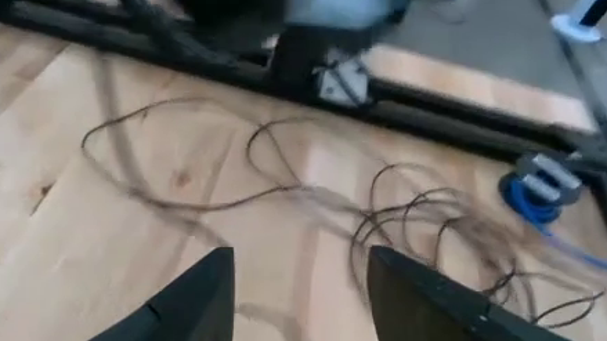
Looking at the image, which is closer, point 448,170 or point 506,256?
point 506,256

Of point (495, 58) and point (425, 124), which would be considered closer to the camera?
point (425, 124)

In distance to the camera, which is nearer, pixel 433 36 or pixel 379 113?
pixel 379 113

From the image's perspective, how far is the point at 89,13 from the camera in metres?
0.528

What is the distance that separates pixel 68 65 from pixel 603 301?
58.9 cm

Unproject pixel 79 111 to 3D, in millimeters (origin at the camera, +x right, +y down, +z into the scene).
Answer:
(-228, -61, 435)

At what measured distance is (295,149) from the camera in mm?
469

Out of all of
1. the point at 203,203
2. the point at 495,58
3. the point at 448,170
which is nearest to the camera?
the point at 203,203

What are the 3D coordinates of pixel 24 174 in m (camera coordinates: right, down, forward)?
(-0.245, 0.003, 0.367)

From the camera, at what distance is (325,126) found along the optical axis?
0.507m

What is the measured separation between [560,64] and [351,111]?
2584mm

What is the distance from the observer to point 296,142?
0.478m

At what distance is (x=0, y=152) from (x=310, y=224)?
288 millimetres

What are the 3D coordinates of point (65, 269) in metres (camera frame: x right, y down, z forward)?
(-0.181, 0.075, 0.318)

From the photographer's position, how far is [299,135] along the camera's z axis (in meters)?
0.486

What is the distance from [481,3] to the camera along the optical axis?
3.013 m

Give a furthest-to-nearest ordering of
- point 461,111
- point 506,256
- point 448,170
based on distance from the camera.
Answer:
point 461,111
point 448,170
point 506,256

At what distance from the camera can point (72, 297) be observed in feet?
1.002

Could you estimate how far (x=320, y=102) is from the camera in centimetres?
51.6

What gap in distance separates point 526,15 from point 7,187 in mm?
3284

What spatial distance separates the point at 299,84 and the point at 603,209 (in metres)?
0.360

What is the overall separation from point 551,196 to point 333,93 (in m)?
0.245

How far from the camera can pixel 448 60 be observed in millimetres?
2401
